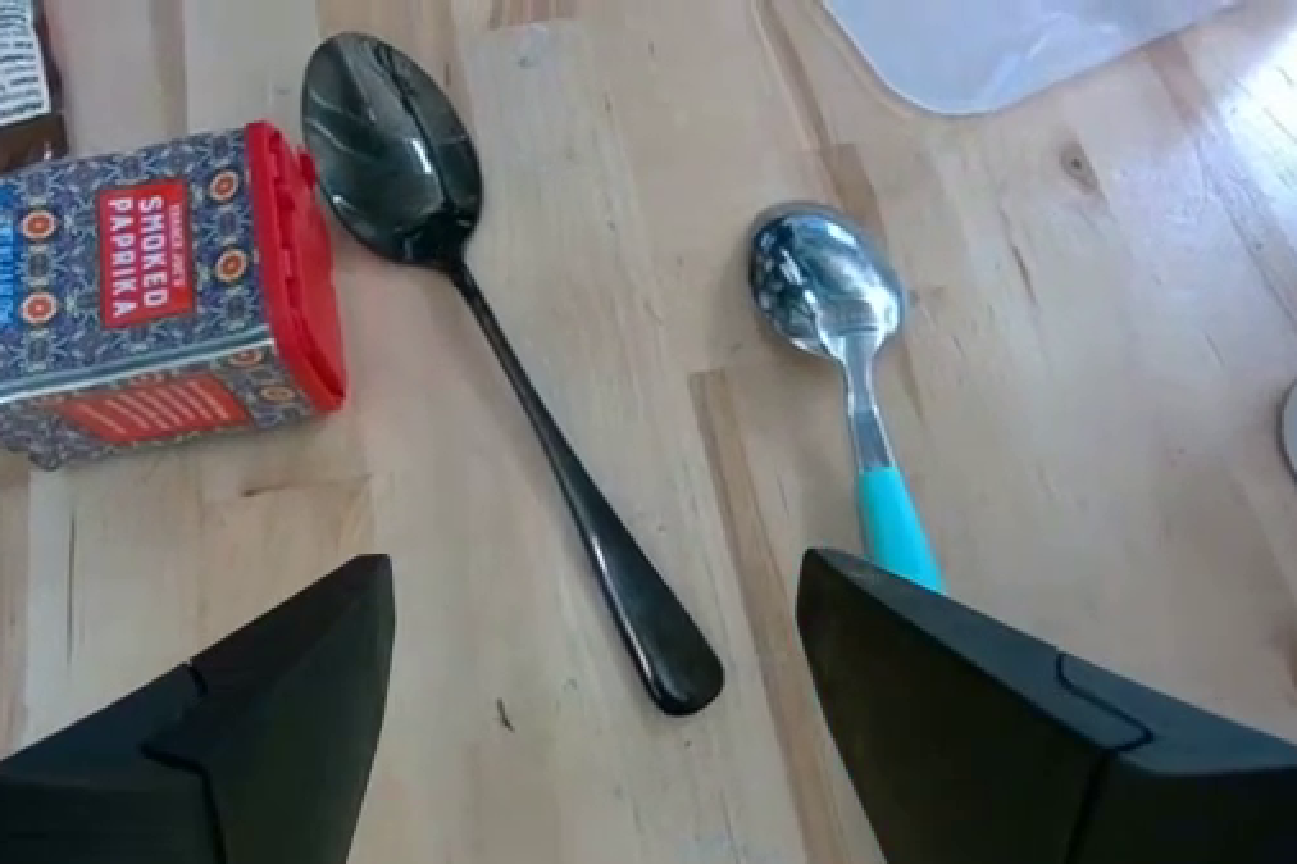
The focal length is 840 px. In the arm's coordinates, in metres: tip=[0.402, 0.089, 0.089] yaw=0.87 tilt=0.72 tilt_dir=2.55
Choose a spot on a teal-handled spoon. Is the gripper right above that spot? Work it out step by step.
Teal-handled spoon: pixel (829, 293)
Spot straight below the gripper: (618, 675)
Gap right in the image: about 0.058 m
Gap up in the image: about 0.097 m
Image right, in the arm's axes = (cos(yaw), sin(yaw)) = (cos(0.87), sin(0.87)) = (0.645, 0.764)
Image up, in the arm's axes = (-sin(yaw), cos(yaw)) = (-0.764, 0.645)
Move = gap right * image right + gap up * image up = 0.058 * (0.645, 0.764) + 0.097 * (-0.764, 0.645) = (-0.037, 0.107) m
New position = tip + move = (0.402, 0.089) + (-0.037, 0.107) = (0.365, 0.196) m
Length of the move = sqrt((-0.037)^2 + 0.107^2) = 0.113 m
Lined up (within 0.02 m)? 0.113 >= 0.02, so no
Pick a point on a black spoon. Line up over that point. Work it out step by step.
Black spoon: pixel (401, 178)
Spot straight below the gripper: (618, 675)
Gap right in the image: about -0.055 m
Gap up in the image: about 0.127 m
Image right, in the arm's axes = (cos(yaw), sin(yaw)) = (cos(0.87), sin(0.87)) = (0.645, 0.764)
Image up, in the arm's axes = (-sin(yaw), cos(yaw)) = (-0.764, 0.645)
Move = gap right * image right + gap up * image up = -0.055 * (0.645, 0.764) + 0.127 * (-0.764, 0.645) = (-0.133, 0.040) m
New position = tip + move = (0.402, 0.089) + (-0.133, 0.040) = (0.269, 0.129) m
Length of the move = sqrt((-0.133)^2 + 0.040^2) = 0.139 m
Already lined up (within 0.02 m)? 0.139 >= 0.02, so no
